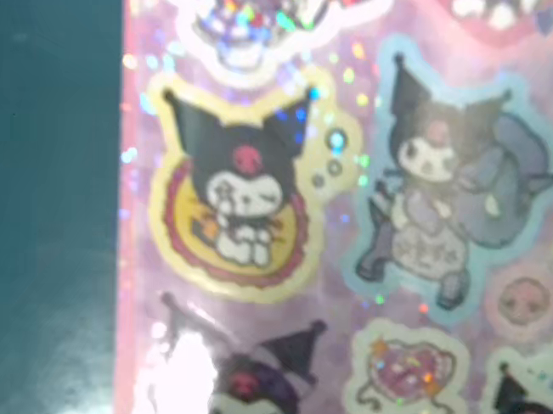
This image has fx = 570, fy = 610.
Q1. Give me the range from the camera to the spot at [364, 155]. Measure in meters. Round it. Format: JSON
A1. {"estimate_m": 0.08}

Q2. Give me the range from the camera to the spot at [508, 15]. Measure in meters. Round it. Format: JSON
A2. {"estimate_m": 0.07}

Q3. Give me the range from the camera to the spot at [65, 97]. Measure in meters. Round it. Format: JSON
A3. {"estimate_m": 0.08}

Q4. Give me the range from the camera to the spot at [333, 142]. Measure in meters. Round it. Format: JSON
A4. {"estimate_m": 0.08}

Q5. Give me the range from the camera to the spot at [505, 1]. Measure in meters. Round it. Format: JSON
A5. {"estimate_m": 0.07}

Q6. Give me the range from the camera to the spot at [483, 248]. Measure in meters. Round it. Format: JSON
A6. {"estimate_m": 0.08}

